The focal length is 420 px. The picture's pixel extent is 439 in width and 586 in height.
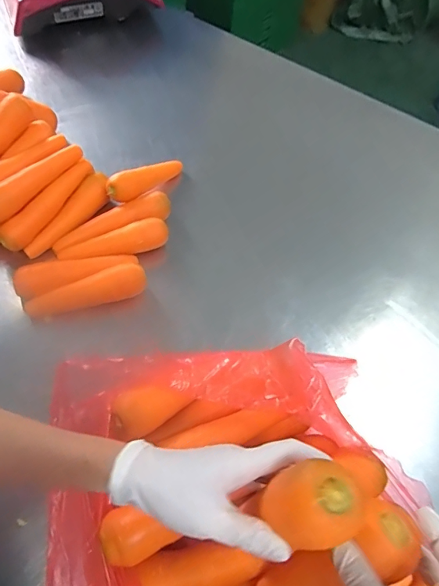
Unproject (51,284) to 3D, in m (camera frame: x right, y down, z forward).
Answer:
(-0.229, -0.011, 0.541)

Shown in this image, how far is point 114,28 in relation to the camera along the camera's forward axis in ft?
2.909

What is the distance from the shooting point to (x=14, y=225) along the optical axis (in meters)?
0.549

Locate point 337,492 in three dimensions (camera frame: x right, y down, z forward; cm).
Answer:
(6.5, 11.4, 24.8)

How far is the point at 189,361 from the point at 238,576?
0.202 m

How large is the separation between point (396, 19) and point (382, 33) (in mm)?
93

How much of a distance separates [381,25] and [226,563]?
2.678 m

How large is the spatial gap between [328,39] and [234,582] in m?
2.657

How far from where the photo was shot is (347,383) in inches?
22.20

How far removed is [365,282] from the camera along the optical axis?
662 millimetres

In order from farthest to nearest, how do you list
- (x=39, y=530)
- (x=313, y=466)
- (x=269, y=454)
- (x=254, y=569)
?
(x=39, y=530) > (x=254, y=569) > (x=269, y=454) > (x=313, y=466)

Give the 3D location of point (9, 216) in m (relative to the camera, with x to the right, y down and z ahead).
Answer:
(-0.291, -0.105, 0.545)

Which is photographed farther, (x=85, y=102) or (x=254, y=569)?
(x=85, y=102)

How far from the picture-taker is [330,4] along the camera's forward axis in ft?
7.544

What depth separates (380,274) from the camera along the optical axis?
673 mm

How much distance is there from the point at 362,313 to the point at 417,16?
2.272 metres

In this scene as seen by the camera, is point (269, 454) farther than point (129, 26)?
No

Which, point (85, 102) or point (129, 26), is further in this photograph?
point (129, 26)

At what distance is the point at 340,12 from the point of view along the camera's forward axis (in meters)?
2.371

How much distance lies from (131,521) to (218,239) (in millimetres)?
436

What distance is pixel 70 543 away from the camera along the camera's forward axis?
0.414 metres

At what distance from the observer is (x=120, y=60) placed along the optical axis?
847 mm

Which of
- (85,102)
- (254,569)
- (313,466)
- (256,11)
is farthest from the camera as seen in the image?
(256,11)
